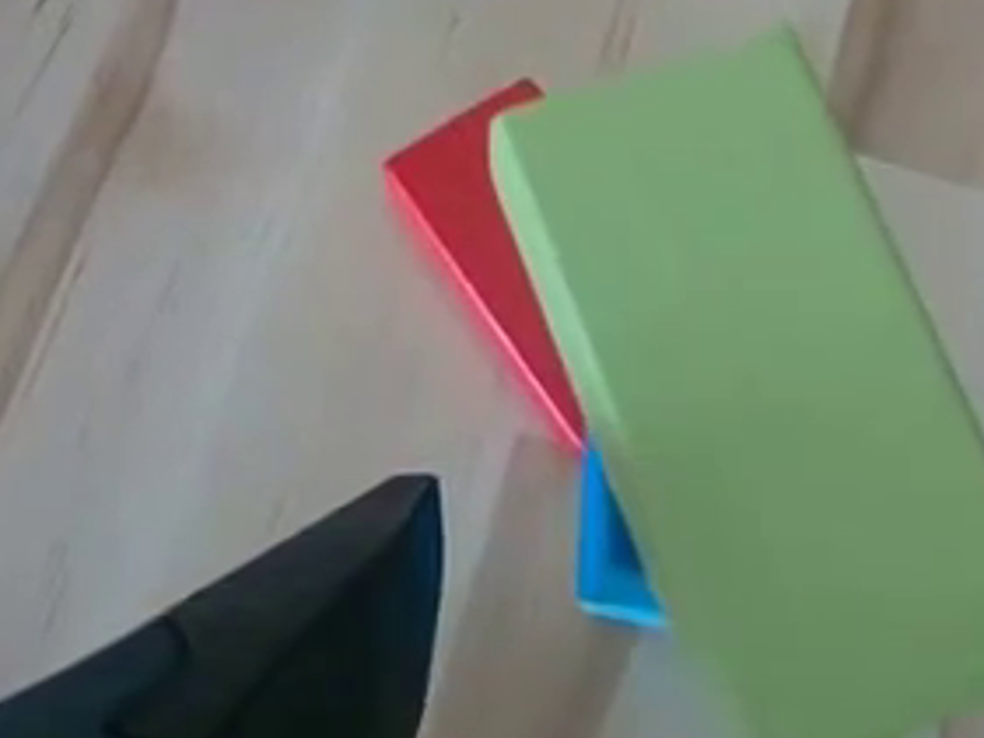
Question: To get the flat green bar at (779, 396) sharp after focusing on the red bar at (474, 243), would the focus have to move closer in? Format: JSON
Answer: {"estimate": "yes"}

Question: If the image were wrongly displayed as its mirror image, which way would one look from the red bar at (474, 243) to find the flat green bar at (779, 396), right or left? Format: JSON
Answer: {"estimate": "left"}

Question: If a tool sweeps the red bar at (474, 243) rightward in the camera image, does the red bar at (474, 243) get closer to the flat green bar at (779, 396)? Format: JSON
Answer: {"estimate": "yes"}

Question: Relative to the red bar at (474, 243), does the flat green bar at (779, 396) belong to the background or the foreground of the shot? Format: JSON
Answer: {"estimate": "the foreground"}

